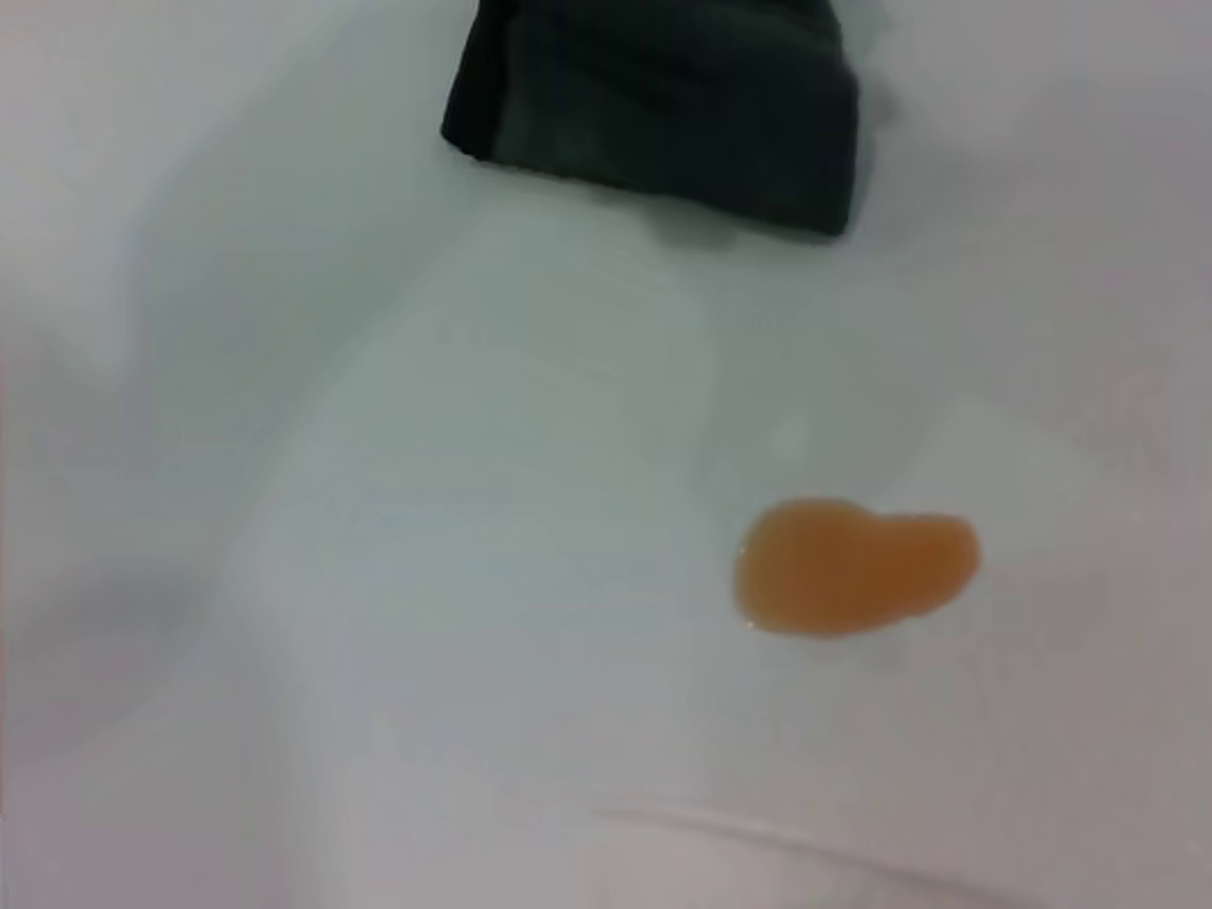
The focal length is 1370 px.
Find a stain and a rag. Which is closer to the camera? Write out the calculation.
Stain: pixel (858, 564), depth: about 29.2 cm
Rag: pixel (665, 37), depth: about 33.5 cm
Depths: 29.2 < 33.5
Closer: stain
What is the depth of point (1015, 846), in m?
0.264
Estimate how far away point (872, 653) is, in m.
0.283
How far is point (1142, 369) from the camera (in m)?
0.306
